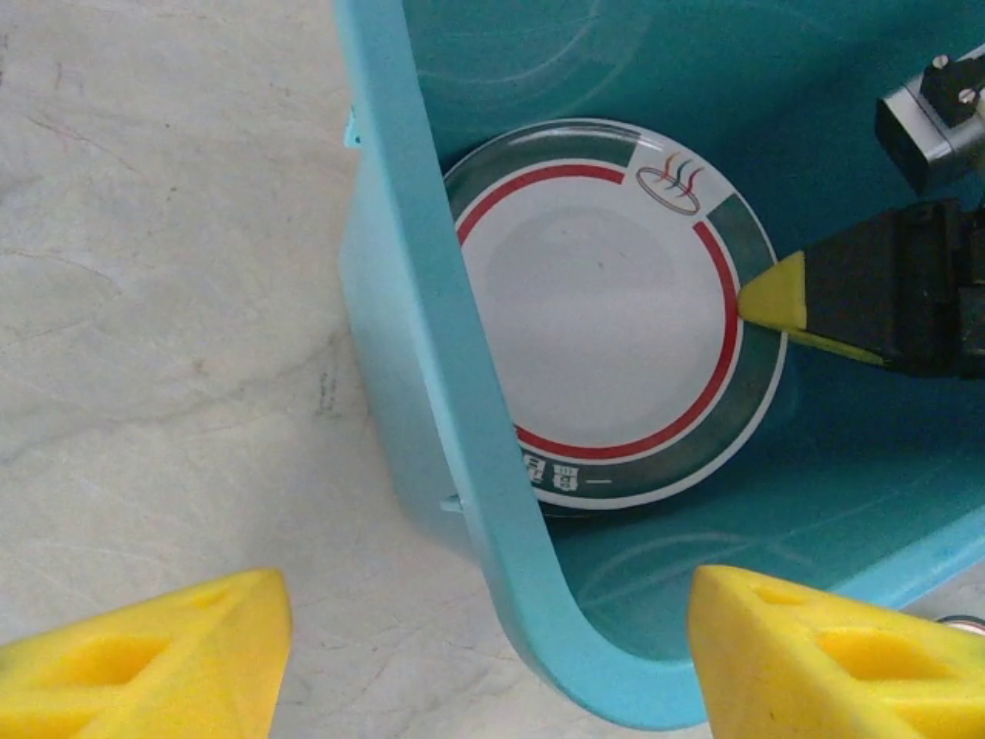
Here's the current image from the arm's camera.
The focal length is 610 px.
If the photo were rotated a quarter turn counterclockwise, would the plastic bin at (853, 496) end up nearer the bottom or top?
top
If you read the photo like a line of English text, does the plastic bin at (853, 496) come before or after the middle?
after
